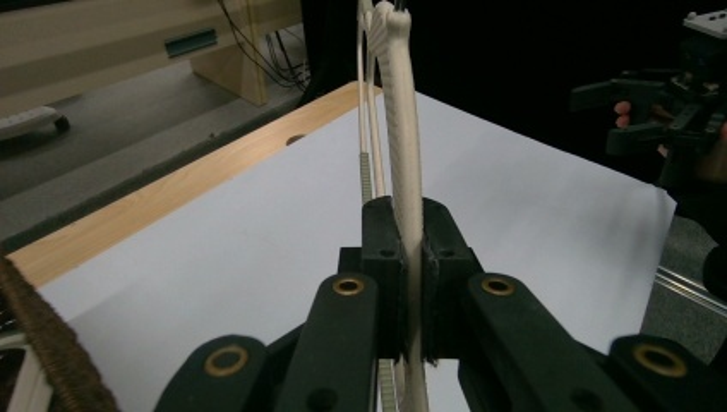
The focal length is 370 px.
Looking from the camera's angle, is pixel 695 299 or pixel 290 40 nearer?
pixel 695 299

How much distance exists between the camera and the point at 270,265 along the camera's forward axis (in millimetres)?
414

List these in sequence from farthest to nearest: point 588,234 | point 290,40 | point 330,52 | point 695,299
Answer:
point 290,40 → point 330,52 → point 695,299 → point 588,234

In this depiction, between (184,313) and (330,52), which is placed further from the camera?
(330,52)

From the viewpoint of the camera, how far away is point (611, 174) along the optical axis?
22.02 inches

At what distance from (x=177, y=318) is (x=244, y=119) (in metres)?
1.505

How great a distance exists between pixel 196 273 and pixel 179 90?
71.26 inches

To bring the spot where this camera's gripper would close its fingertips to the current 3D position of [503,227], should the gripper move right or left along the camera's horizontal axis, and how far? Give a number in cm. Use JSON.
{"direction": "right", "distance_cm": 16.7}

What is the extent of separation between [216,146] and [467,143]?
1.260 meters

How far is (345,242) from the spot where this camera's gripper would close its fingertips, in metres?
0.332

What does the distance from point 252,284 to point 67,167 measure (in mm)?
1473

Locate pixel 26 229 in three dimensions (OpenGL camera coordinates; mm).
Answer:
(-1095, -76, -1198)

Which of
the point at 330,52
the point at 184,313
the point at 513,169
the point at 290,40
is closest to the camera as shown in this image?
the point at 184,313

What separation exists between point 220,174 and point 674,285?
1382 millimetres

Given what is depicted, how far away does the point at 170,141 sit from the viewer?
1579mm

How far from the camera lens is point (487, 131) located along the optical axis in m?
0.633

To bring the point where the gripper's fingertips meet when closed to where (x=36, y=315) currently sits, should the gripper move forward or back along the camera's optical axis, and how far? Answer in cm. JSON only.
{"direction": "forward", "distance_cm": 14.0}

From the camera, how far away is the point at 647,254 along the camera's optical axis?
0.446 meters

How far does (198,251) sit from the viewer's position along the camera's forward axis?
0.423 m

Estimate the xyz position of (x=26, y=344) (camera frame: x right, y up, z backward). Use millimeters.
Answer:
(-286, -117, -313)

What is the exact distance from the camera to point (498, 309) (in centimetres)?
6.4

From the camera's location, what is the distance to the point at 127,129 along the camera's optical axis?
1.624 m

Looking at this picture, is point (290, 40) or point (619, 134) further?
point (290, 40)

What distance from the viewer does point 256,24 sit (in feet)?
5.256

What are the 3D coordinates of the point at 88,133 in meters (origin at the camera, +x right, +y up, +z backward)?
(-1.192, 0.314, -1.595)

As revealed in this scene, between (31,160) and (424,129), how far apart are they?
1.622 m

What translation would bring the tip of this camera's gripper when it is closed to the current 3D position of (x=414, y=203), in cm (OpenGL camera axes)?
(0.2, 0.8, 2.5)
